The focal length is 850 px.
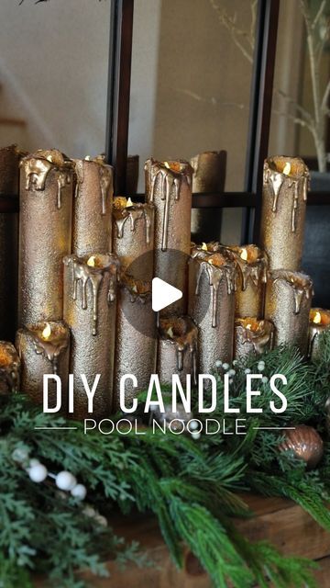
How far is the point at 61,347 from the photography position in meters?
0.91

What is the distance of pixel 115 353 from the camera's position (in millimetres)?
973

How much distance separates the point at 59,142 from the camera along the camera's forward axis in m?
0.98

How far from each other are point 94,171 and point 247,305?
27cm

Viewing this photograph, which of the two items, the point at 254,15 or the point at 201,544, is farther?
the point at 254,15

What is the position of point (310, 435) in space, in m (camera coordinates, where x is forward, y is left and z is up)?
(0.94, -0.16, -0.16)

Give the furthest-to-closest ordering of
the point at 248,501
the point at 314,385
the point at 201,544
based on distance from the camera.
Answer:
1. the point at 314,385
2. the point at 248,501
3. the point at 201,544

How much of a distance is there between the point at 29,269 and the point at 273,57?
0.47m

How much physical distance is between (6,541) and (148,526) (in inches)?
6.9

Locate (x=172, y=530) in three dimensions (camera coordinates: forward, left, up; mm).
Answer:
(768, -7, -214)

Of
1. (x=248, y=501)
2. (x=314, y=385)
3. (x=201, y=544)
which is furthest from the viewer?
(x=314, y=385)

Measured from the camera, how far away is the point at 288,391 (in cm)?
99

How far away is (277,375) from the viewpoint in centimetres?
99

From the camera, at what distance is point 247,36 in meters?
1.14

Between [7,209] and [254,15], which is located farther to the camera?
[254,15]

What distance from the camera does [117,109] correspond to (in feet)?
3.28

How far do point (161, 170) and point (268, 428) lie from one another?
0.32 meters

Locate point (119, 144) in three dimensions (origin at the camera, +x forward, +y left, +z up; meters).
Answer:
(1.01, 0.05, 0.18)

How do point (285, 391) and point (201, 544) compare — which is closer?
point (201, 544)

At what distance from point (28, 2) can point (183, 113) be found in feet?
0.84

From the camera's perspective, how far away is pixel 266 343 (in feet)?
3.50

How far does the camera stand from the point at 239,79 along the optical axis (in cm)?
115

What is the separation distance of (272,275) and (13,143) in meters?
0.37
